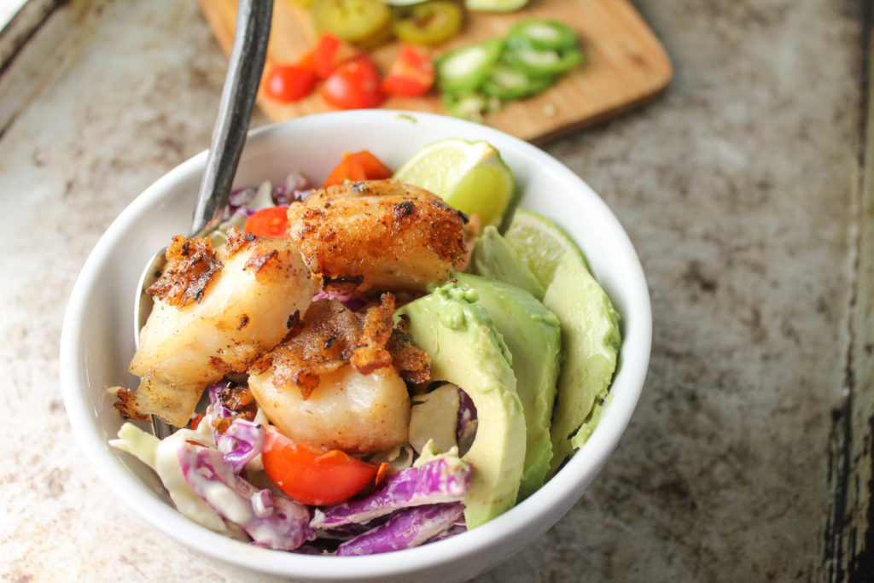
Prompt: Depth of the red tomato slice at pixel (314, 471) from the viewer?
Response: ~28.2 centimetres

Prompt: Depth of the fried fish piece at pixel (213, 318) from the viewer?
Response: ~28.5 centimetres

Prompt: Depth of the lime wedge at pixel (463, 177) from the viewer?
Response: ~33.6 centimetres

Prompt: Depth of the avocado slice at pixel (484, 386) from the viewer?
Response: ~27.4 centimetres

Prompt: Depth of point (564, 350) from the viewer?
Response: ~31.3 centimetres

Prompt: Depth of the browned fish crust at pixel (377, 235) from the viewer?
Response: ~30.3 centimetres

